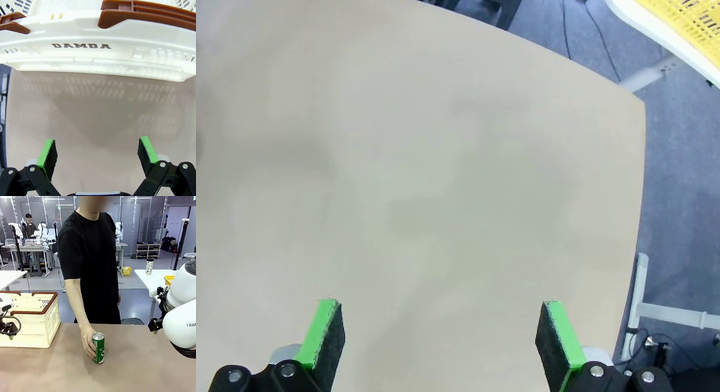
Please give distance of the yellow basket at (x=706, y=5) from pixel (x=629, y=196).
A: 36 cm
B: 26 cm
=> A
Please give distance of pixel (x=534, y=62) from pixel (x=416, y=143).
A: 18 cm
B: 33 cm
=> A
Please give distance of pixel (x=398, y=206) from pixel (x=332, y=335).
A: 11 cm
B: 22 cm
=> B
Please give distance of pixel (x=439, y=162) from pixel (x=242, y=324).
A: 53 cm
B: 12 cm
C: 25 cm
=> C
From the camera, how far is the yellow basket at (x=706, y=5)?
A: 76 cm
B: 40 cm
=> B
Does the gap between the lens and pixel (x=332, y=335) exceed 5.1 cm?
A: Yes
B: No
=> A
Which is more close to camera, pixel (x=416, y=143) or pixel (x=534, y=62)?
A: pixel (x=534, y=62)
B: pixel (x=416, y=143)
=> B
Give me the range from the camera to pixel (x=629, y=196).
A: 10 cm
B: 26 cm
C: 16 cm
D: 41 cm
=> D
